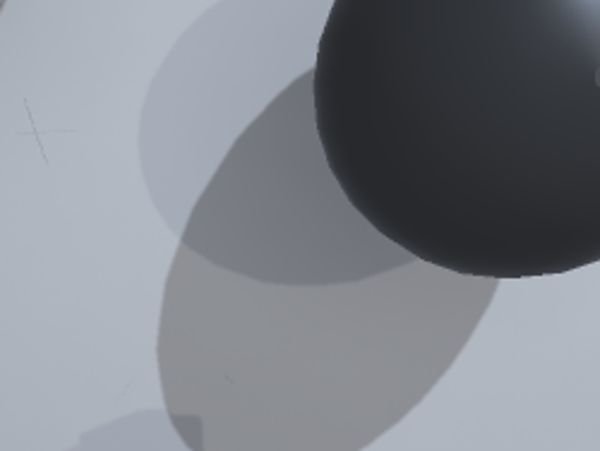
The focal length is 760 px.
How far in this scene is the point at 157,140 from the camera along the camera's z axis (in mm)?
169

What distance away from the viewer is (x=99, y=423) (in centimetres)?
17.6

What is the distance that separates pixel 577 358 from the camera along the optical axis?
189mm

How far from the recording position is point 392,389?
0.605 feet

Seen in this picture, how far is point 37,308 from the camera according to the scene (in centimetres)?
17.0

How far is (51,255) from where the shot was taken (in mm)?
169

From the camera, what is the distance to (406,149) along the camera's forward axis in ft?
0.386

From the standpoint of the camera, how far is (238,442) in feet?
0.594
